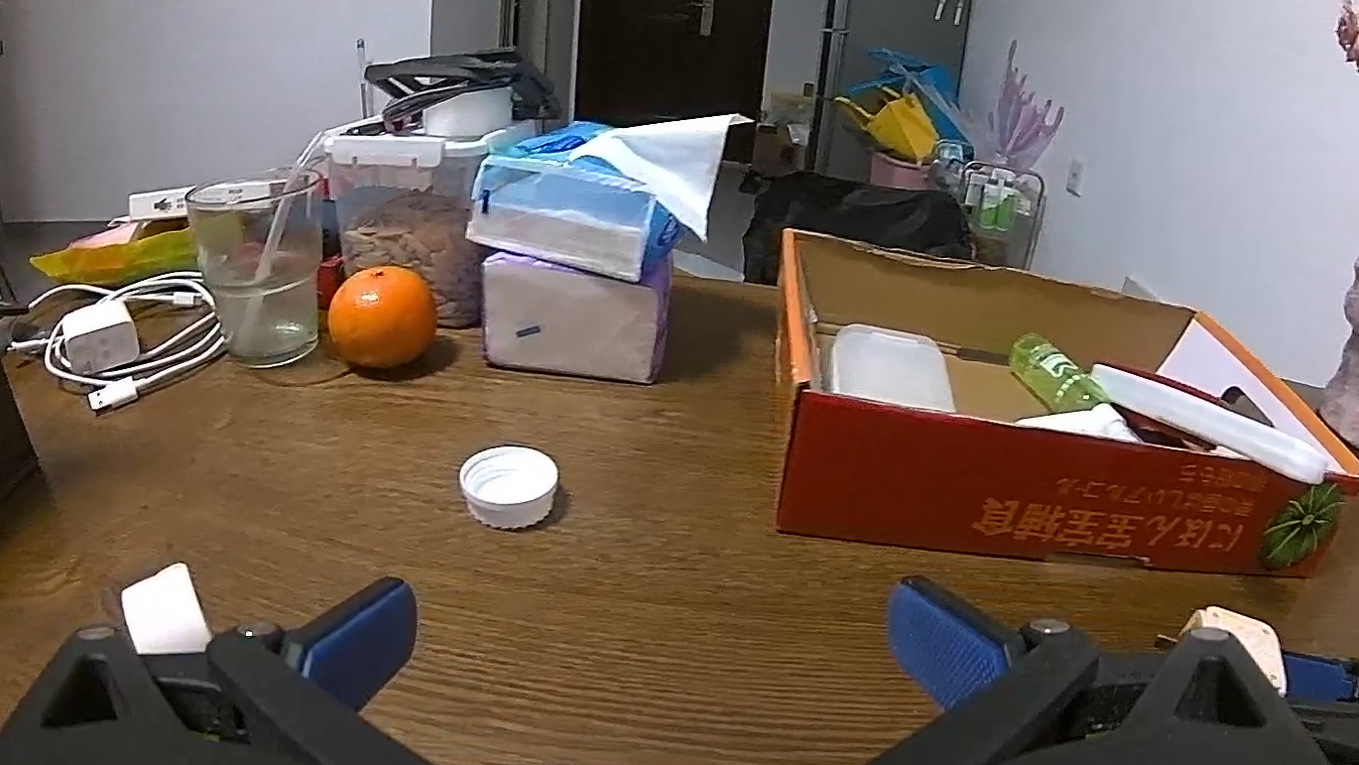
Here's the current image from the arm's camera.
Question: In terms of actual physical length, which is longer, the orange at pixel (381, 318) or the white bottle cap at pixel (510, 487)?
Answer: The orange

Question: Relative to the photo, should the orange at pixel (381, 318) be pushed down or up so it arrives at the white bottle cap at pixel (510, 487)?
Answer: Down

